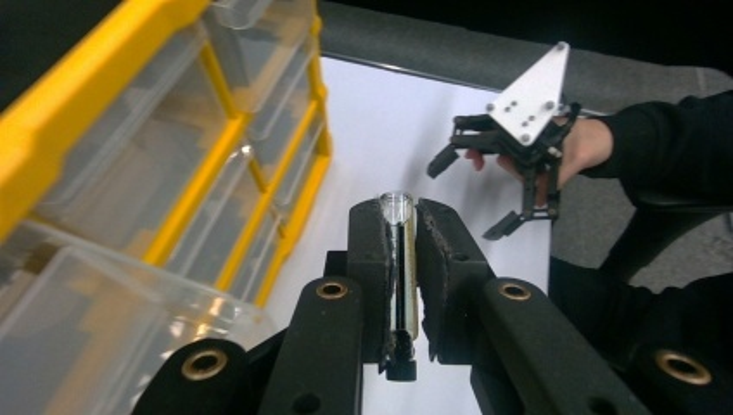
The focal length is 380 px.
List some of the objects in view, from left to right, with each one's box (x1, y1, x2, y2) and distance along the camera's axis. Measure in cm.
yellow plastic drawer organizer: [0, 0, 332, 413]; 19.9 cm
black chair: [600, 187, 733, 282]; 49.4 cm

